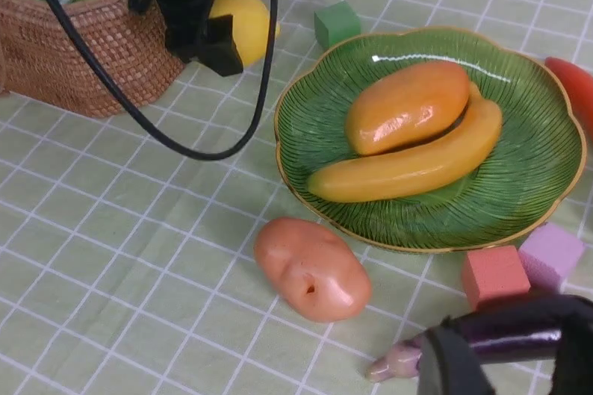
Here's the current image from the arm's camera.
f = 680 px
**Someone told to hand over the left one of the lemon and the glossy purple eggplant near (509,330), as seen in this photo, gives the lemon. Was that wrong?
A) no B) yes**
A

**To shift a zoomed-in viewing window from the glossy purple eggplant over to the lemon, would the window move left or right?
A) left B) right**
A

